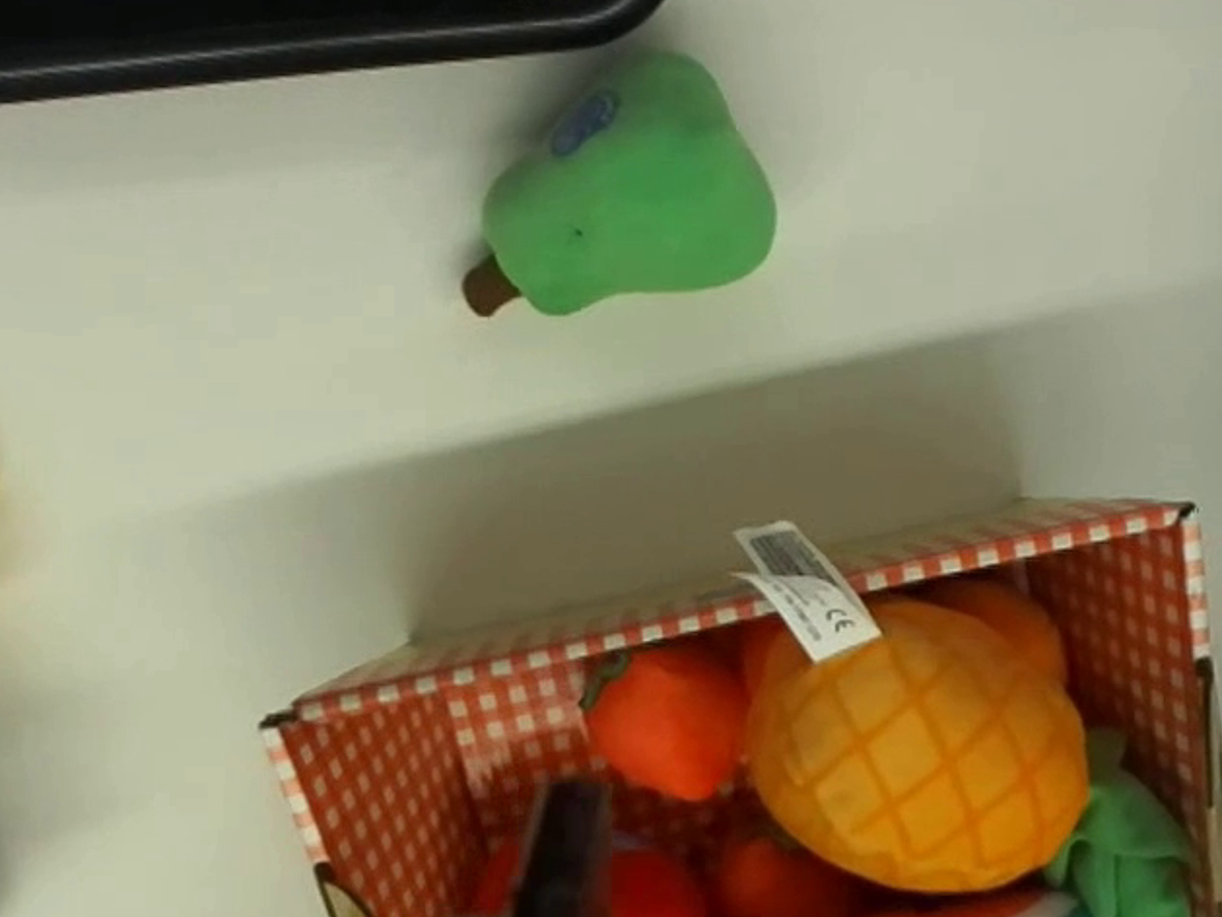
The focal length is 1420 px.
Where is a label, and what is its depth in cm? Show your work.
Pixel: (795, 577)
Edges: (748, 529), (853, 646)
Span in pixels = sqrt((853 - 748)^2 + (646 - 529)^2) = 157 px
Real span ≈ 4.3 cm
Distance = focal length * real span / span in pixels = 1420 * 4.3 / 157 = 38.9 cm
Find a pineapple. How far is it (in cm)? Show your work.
Pixel: (916, 737)
Edges: (812, 664), (1044, 863)
Span in pixels = sqrt((1044 - 812)^2 + (863 - 664)^2) = 306 px
Real span ≈ 8.8 cm
Distance = focal length * real span / span in pixels = 1420 * 8.8 / 306 = 40.8 cm
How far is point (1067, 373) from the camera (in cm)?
48.1
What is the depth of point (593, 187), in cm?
39.0
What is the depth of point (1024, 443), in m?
0.49
